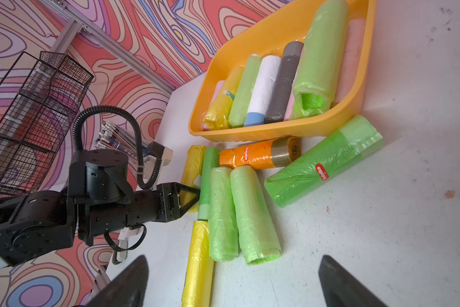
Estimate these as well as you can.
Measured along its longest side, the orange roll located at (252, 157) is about 0.154m.
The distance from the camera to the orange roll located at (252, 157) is 0.318m.
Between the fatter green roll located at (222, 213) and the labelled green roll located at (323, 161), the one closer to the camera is the labelled green roll.
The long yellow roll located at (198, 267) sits 0.314m from the camera.
